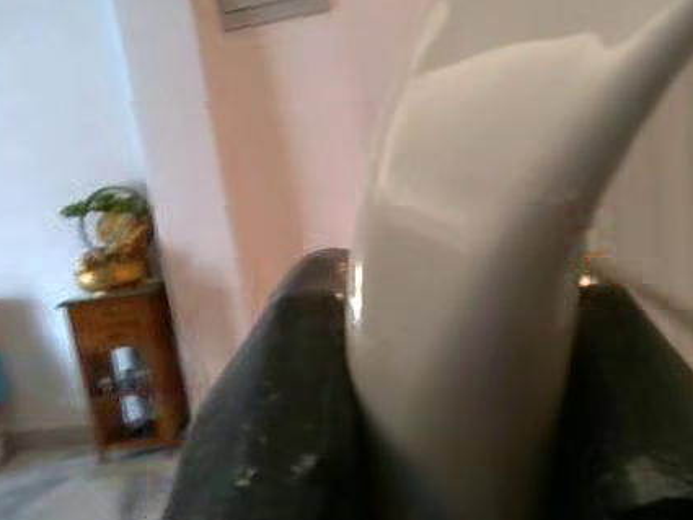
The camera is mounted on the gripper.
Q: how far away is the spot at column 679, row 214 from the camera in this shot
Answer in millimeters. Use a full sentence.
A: Seen from the camera, the spot at column 679, row 214 lies at a depth of 782 mm.
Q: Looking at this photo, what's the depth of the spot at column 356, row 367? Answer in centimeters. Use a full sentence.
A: The z-distance from the camera to the spot at column 356, row 367 is 6.3 cm.
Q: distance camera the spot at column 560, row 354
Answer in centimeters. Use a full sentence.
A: From where the picture was taken, the spot at column 560, row 354 is about 6.1 cm away.
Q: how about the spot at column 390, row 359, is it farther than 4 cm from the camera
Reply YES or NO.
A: YES
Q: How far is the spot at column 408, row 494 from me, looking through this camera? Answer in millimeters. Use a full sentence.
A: The spot at column 408, row 494 has a depth from the camera of 63 mm.
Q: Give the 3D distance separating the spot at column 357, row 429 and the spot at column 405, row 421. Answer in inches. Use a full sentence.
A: The distance from the spot at column 357, row 429 to the spot at column 405, row 421 is 0.2 in.
